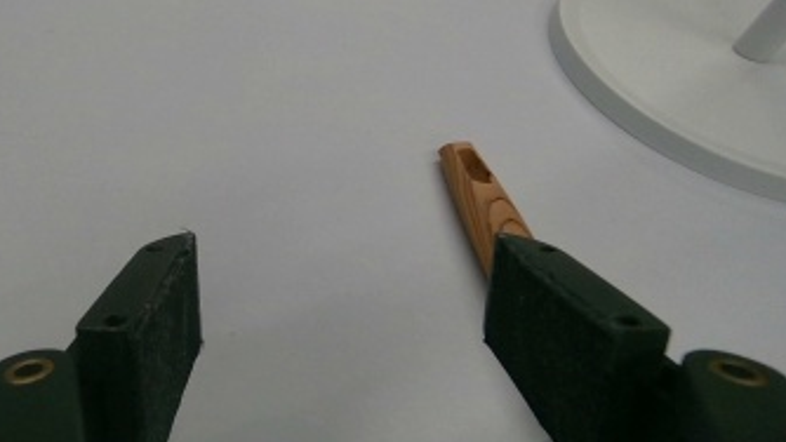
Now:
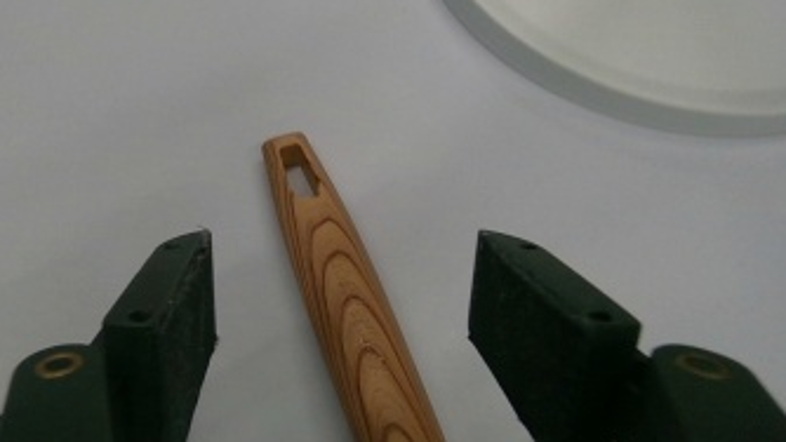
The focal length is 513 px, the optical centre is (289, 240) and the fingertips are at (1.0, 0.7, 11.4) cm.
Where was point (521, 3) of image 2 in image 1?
[637, 89]
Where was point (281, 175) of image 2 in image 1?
[459, 167]
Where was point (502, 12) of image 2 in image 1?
[623, 92]
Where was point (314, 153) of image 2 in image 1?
[481, 158]
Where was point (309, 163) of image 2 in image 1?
[481, 162]
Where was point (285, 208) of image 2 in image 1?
[463, 189]
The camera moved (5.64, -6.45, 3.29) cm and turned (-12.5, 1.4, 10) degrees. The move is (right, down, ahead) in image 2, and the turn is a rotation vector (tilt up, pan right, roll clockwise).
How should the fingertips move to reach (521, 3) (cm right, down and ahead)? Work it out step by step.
Match in image 1: (637, 89)
Lens distortion: small
Corrected for the turn = (637, 89) rotated by (12.5, -1.4, -10) degrees = (611, -104)
Disparity in y = -104 - 3 = -107 px
Pixels from centre = -104 - 240 = -344 px
Depth = (focal length * move down - pixels from centre * move ahead) / disparity = (513 * (-6.45) - (-344) * 3.29) / (-107) = (-3308.85 - (-1131.76)) / (-107) = -2177.09 / (-107) = 20.3 cm
Right of the camera = (x - centre x) * depth / focal length = (521 - 289) * 20.3 / 513 = 9.2 cm
Down from the camera = (y - centre y) * depth / focal length = (3 - 240) * 20.3 / 513 = -9.4 cm
From the fingertips = (right, down, depth) - fingertips = (9.2, -9.4, 20.3) - (1.0, 0.7, 11.4) = (8.2, -10.1, 8.9) cm
Would the fingertips close on that exact spot? no
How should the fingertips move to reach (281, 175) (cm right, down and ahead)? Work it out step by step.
Match in image 1: (459, 167)
Lens distortion: small
Corrected for the turn = (459, 167) rotated by (12.5, -1.4, -10) degrees = (429, 19)
Disparity in y = 19 - 175 = -156 px
Pixels from centre = 19 - 240 = -221 px
Depth = (focal length * move down - pixels from centre * move ahead) / disparity = (513 * (-6.45) - (-221) * 3.29) / (-156) = (-3308.85 - (-727.09)) / (-156) = -2581.76 / (-156) = 16.5 cm
Right of the camera = (x - centre x) * depth / focal length = (281 - 289) * 16.5 / 513 = -0.3 cm
Down from the camera = (y - centre y) * depth / focal length = (175 - 240) * 16.5 / 513 = -2.1 cm
From the fingertips = (right, down, depth) - fingertips = (-0.3, -2.1, 16.5) - (1.0, 0.7, 11.4) = (-1.3, -2.8, 5.1) cm
Would the fingertips close on that exact spot? no
